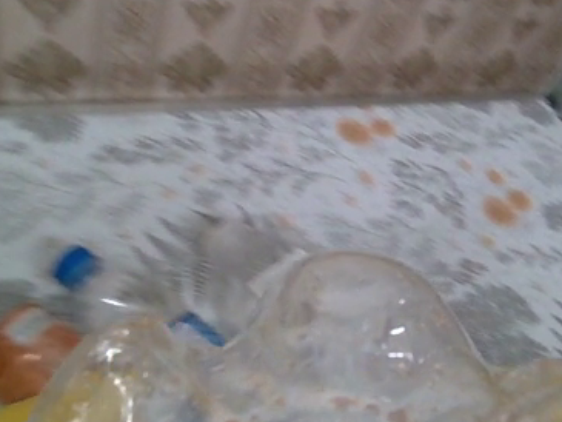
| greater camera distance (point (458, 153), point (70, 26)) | Point (458, 153). |
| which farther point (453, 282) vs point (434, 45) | Point (434, 45). |
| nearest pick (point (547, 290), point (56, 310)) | Point (56, 310). |
